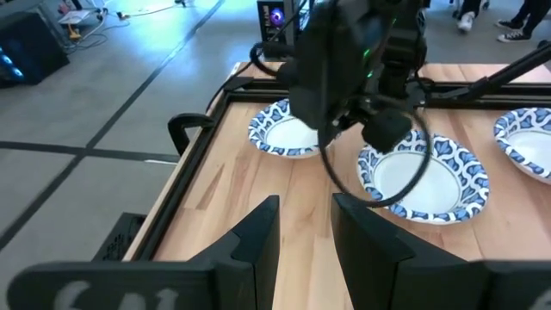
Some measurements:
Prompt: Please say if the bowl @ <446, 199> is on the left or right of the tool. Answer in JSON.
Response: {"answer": "right"}

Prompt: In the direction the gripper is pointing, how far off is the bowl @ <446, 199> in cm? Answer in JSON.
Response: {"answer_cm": 27.0}

